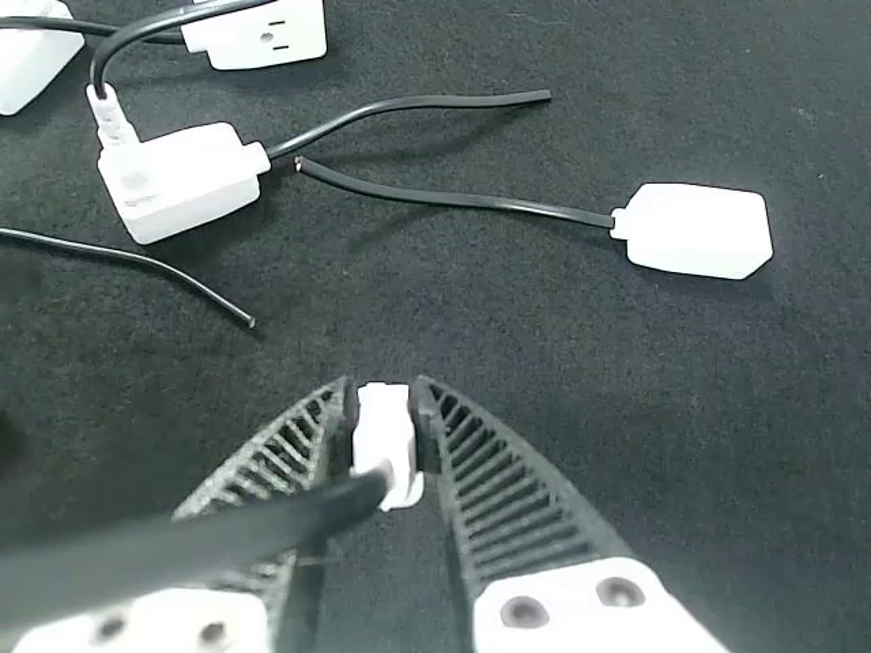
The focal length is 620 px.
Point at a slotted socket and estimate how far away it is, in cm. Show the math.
Position in the image: (257, 34)
Edges: (188, 48), (324, 24)
Size in pixels = √((324 − 188)² + (48 − 24)²) = 138 px
True size ≈ 5.6 cm
Distance = focal length × true size ÷ size in pixels = 620 × 5.6 ÷ 138 = 25.2 cm
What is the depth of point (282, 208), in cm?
23.7
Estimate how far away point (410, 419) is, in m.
0.124
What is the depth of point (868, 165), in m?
0.266
